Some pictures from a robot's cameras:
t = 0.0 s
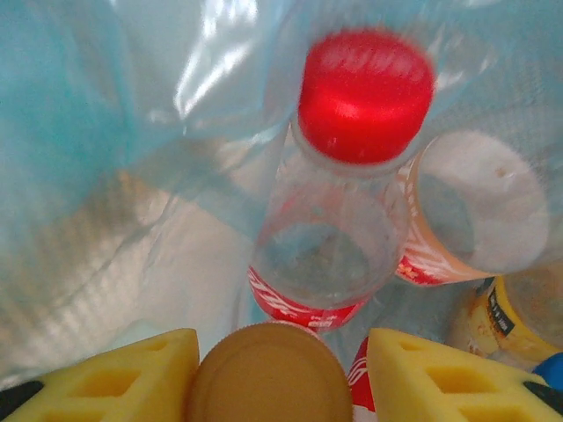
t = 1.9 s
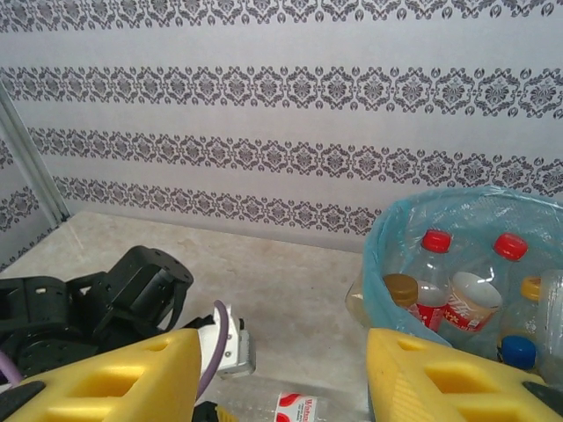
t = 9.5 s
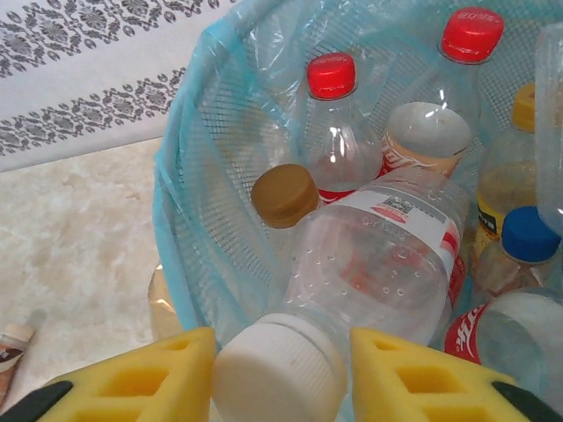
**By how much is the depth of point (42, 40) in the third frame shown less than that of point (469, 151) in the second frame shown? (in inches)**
5.0

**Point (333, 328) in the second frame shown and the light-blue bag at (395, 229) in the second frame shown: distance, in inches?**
11.2

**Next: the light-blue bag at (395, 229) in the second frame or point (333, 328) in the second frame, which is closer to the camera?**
light-blue bag at (395, 229) in the second frame

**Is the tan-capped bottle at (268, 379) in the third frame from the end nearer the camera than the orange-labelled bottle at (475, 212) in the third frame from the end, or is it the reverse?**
tan-capped bottle

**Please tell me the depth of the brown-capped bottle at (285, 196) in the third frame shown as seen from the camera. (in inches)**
7.9

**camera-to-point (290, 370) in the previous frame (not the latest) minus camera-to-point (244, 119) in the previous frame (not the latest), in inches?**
-4.6

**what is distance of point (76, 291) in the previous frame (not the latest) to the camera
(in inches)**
13.2

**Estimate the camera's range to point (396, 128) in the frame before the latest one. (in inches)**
23.0

